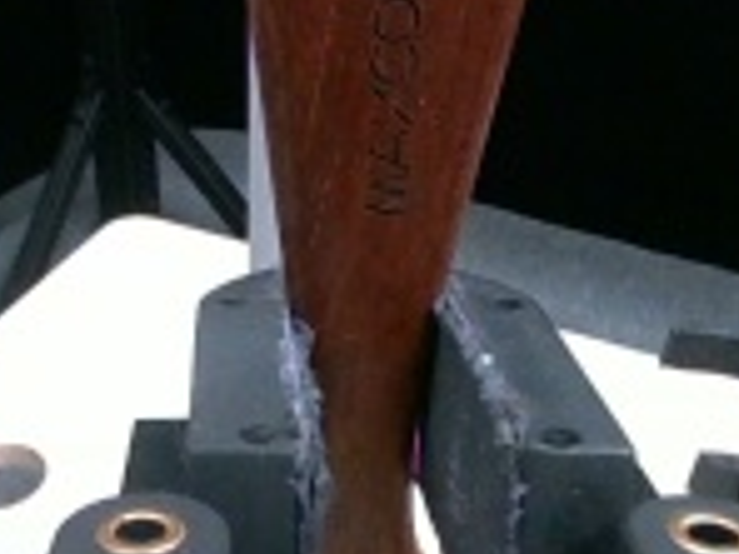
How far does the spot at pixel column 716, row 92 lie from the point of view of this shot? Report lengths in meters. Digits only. 1.489
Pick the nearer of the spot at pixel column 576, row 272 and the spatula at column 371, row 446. spatula at column 371, row 446
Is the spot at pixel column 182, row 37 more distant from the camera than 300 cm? No.
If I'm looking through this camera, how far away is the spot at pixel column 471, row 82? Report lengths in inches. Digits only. 3.3
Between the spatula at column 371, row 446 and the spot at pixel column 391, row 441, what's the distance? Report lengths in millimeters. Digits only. 2
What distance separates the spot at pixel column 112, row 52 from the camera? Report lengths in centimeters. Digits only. 140.3
